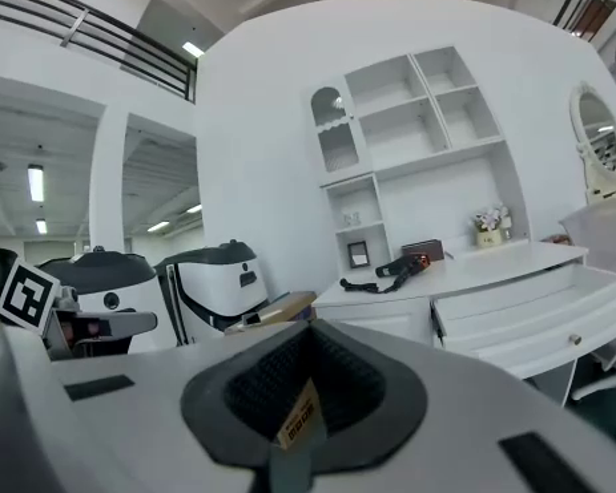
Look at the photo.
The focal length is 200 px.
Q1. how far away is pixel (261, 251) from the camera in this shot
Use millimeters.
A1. approx. 1557 millimeters

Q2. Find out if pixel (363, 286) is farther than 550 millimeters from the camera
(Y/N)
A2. Y

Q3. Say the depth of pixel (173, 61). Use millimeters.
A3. approx. 1725 millimeters

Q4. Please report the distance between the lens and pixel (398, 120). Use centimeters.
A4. approx. 99.2 centimeters

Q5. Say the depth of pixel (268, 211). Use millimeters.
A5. approx. 1497 millimeters

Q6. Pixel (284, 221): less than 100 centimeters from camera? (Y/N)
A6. N

